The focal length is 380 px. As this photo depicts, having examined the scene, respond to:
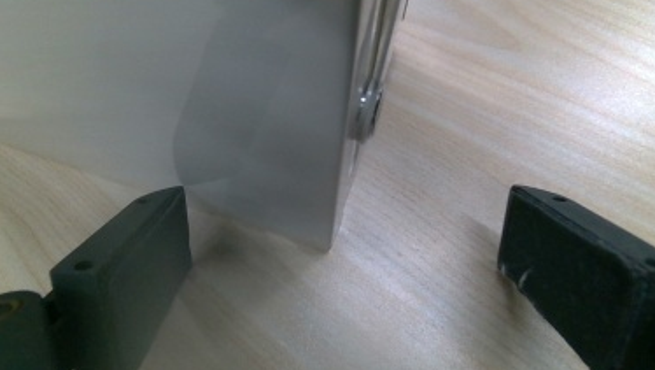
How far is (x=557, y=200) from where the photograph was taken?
0.082 m

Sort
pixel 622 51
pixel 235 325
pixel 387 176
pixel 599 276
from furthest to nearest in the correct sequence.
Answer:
pixel 622 51
pixel 387 176
pixel 235 325
pixel 599 276

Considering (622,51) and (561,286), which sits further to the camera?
(622,51)

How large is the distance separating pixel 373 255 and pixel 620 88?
10.9 centimetres

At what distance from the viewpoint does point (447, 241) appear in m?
0.108

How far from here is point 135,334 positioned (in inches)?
2.59

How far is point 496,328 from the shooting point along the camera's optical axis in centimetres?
9.8

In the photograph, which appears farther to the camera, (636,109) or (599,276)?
(636,109)

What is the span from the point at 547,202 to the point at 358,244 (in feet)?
0.155

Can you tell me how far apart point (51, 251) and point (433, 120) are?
0.398 feet

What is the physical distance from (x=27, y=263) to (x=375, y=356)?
0.096 metres

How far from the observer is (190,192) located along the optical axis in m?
0.096

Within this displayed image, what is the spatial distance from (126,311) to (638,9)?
0.205 meters

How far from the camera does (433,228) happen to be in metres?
0.110

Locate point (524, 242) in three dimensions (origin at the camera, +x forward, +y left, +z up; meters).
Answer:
(0.083, -0.042, -0.012)

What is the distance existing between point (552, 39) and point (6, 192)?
0.639ft

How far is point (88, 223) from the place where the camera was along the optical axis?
0.348ft

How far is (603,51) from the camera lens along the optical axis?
145 millimetres

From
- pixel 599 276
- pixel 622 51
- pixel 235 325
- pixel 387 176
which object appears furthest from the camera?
pixel 622 51

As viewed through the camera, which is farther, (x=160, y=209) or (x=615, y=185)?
(x=615, y=185)

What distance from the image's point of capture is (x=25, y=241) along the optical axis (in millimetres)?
103

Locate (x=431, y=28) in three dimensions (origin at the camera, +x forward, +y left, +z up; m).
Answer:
(0.148, -0.040, 0.060)

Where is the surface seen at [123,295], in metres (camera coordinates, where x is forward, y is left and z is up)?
(0.061, 0.034, -0.018)
